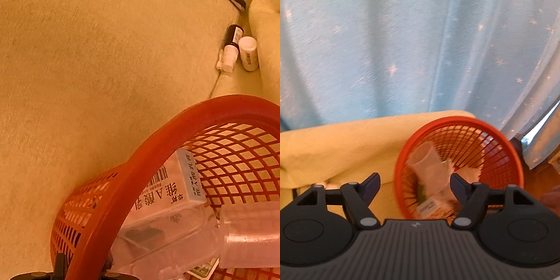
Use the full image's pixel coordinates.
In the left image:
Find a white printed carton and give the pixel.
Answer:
(174, 187)

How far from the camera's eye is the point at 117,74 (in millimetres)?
307

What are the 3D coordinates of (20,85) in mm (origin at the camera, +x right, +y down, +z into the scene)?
(-109, -54, 251)

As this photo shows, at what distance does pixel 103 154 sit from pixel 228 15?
318 mm

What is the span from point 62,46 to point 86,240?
23.6cm

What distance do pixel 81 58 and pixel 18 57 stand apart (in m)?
0.064

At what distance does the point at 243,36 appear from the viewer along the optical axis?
414mm

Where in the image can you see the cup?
[269,232]

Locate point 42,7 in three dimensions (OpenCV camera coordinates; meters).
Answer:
(-0.091, -0.141, 0.264)

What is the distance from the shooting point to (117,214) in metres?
0.089

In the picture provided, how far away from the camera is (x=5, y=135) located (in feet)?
0.796

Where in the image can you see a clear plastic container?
(154, 241)

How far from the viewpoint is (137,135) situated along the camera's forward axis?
1.058ft

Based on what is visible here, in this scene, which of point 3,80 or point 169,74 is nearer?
point 3,80

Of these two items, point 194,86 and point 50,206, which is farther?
point 194,86

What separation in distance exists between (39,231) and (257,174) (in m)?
0.205

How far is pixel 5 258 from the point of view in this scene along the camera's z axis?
0.239 m

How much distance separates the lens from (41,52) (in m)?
0.263

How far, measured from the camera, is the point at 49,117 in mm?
266
